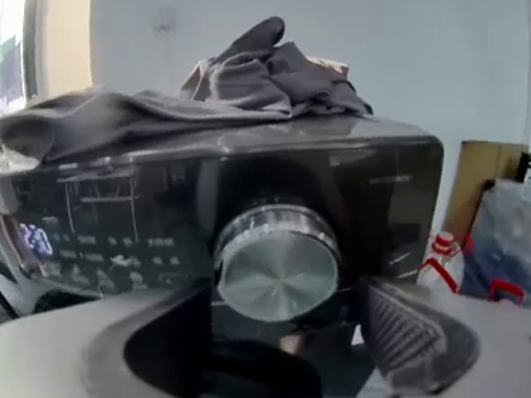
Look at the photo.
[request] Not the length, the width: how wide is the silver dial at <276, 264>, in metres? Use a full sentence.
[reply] A gripper closing on the silver dial at <276, 264> needs an opening of about 0.051 m.
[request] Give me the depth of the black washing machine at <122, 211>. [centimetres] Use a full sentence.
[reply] The camera sees the black washing machine at <122, 211> at a depth of 8.4 cm.
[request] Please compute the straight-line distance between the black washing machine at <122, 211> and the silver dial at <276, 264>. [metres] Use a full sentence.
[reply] The black washing machine at <122, 211> and the silver dial at <276, 264> sit about 0.075 m from each other.
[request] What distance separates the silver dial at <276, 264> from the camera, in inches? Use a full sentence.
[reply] In this image, the depth of the silver dial at <276, 264> is roughly 3.2 in.
